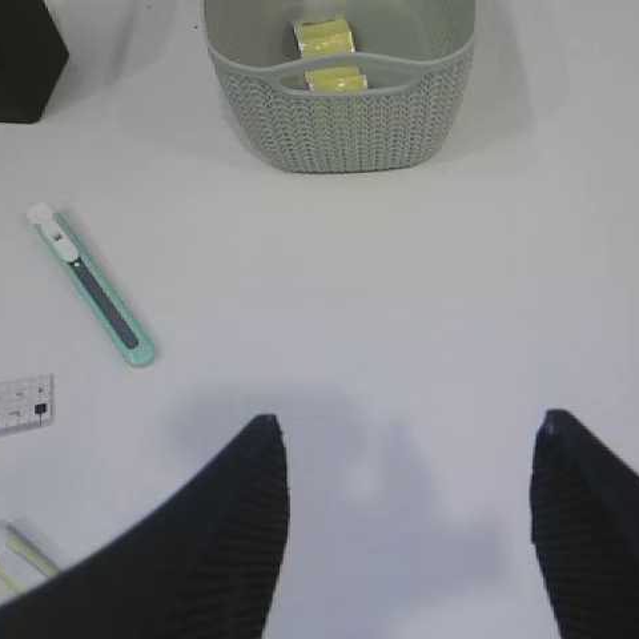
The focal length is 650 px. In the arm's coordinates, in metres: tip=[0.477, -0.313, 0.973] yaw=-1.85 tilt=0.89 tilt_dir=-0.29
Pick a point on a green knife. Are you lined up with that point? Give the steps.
Green knife: at (92, 282)
Going straight down, the gripper lands at: (395, 547)
Error right in the image ≈ -0.165 m
Error up in the image ≈ 0.141 m
Image right, in the arm's axes = (cos(yaw), sin(yaw)) = (cos(-1.85), sin(-1.85)) = (-0.276, -0.961)
Image up, in the arm's axes = (-sin(yaw), cos(yaw)) = (0.961, -0.276)
Move = error right × image right + error up × image up = -0.165 × (-0.276, -0.961) + 0.141 × (0.961, -0.276) = (0.181, 0.120) m
Target = tip + move = (0.477, -0.313) + (0.181, 0.120) = (0.658, -0.193) m
Length of the move = √(0.181² + 0.120²) = 0.217 m
Lined up (within 0.02 m)? 0.217 ≥ 0.02, so no
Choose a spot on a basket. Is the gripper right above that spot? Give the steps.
Basket: at (344, 101)
Going straight down, the gripper lands at: (395, 547)
Error right in the image ≈ -0.027 m
Error up in the image ≈ 0.220 m
Image right, in the arm's axes = (cos(yaw), sin(yaw)) = (cos(-1.85), sin(-1.85)) = (-0.276, -0.961)
Image up, in the arm's axes = (-sin(yaw), cos(yaw)) = (0.961, -0.276)
Move = error right × image right + error up × image up = -0.027 × (-0.276, -0.961) + 0.220 × (0.961, -0.276) = (0.219, -0.035) m
Target = tip + move = (0.477, -0.313) + (0.219, -0.035) = (0.696, -0.348) m
Length of the move = √(0.219² + (-0.035)²) = 0.222 m
Lined up (within 0.02 m)? 0.222 ≥ 0.02, so no
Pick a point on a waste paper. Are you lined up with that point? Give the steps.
Waste paper: at (325, 39)
Going straight down, the gripper lands at: (395, 547)
Error right in the image ≈ -0.046 m
Error up in the image ≈ 0.339 m
Image right, in the arm's axes = (cos(yaw), sin(yaw)) = (cos(-1.85), sin(-1.85)) = (-0.276, -0.961)
Image up, in the arm's axes = (-sin(yaw), cos(yaw)) = (0.961, -0.276)
Move = error right × image right + error up × image up = -0.046 × (-0.276, -0.961) + 0.339 × (0.961, -0.276) = (0.338, -0.049) m
Target = tip + move = (0.477, -0.313) + (0.338, -0.049) = (0.815, -0.362) m
Length of the move = √(0.338² + (-0.049)²) = 0.342 m
Lined up (within 0.02 m)? 0.342 ≥ 0.02, so no
